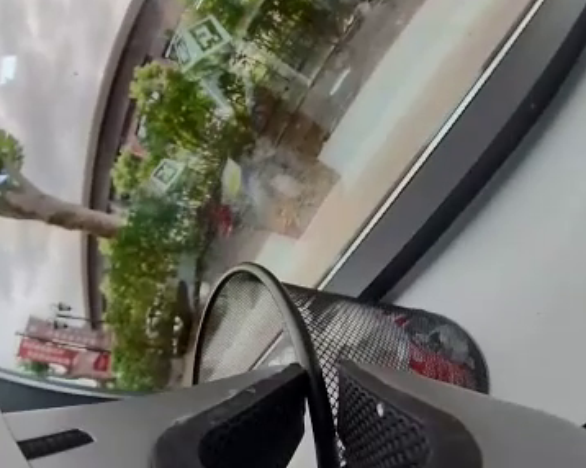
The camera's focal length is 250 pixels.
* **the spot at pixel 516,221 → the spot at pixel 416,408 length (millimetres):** 302
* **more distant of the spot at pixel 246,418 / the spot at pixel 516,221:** spot at pixel 516,221
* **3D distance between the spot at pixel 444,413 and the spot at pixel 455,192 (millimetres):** 299
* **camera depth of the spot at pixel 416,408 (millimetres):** 60
